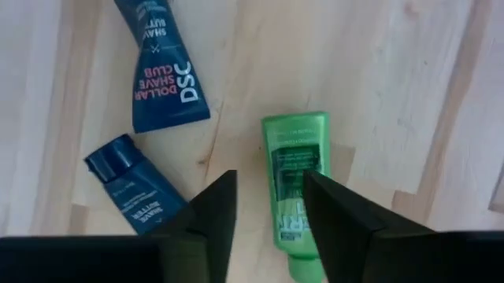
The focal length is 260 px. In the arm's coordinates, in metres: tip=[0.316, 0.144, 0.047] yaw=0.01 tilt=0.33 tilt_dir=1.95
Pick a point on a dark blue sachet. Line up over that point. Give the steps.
Dark blue sachet: at (161, 75)
Where the gripper would land: (277, 172)
Error right in the picture ≈ -0.065 m
Error up in the picture ≈ 0.054 m
Picture right, in the arm's axes = (cos(yaw), sin(yaw)) = (cos(0.01), sin(0.01)) = (1.000, 0.010)
Picture up, in the arm's axes = (-sin(yaw), cos(yaw)) = (-0.010, 1.000)
Move = error right × picture right + error up × picture up = -0.065 × (1.000, 0.010) + 0.054 × (-0.010, 1.000) = (-0.066, 0.053) m
Goal = tip + move = (0.316, 0.144) + (-0.066, 0.053) = (0.250, 0.197) m
Length of the move = √((-0.066)² + 0.053²) = 0.085 m
Lined up to begin with (within 0.02 m)? 0.085 ≥ 0.02, so no
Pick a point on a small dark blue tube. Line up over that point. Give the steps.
Small dark blue tube: at (135, 189)
Where the gripper would land: (277, 172)
Error right in the picture ≈ -0.082 m
Error up in the picture ≈ -0.013 m
Picture right, in the arm's axes = (cos(yaw), sin(yaw)) = (cos(0.01), sin(0.01)) = (1.000, 0.010)
Picture up, in the arm's axes = (-sin(yaw), cos(yaw)) = (-0.010, 1.000)
Move = error right × picture right + error up × picture up = -0.082 × (1.000, 0.010) + (-0.013) × (-0.010, 1.000) = (-0.082, -0.014) m
Goal = tip + move = (0.316, 0.144) + (-0.082, -0.014) = (0.234, 0.130) m
Length of the move = √((-0.082)² + (-0.014)²) = 0.083 m
Lined up to begin with (within 0.02 m)? 0.083 ≥ 0.02, so no
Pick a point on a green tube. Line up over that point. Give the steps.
Green tube: at (297, 189)
Where the gripper would land: (277, 172)
Error right in the picture ≈ 0.011 m
Error up in the picture ≈ -0.009 m
Picture right, in the arm's axes = (cos(yaw), sin(yaw)) = (cos(0.01), sin(0.01)) = (1.000, 0.010)
Picture up, in the arm's axes = (-sin(yaw), cos(yaw)) = (-0.010, 1.000)
Move = error right × picture right + error up × picture up = 0.011 × (1.000, 0.010) + (-0.009) × (-0.010, 1.000) = (0.011, -0.009) m
Goal = tip + move = (0.316, 0.144) + (0.011, -0.009) = (0.327, 0.135) m
Length of the move = √(0.011² + (-0.009)²) = 0.014 m
Lined up to begin with (within 0.02 m)? 0.014 < 0.02, so yes
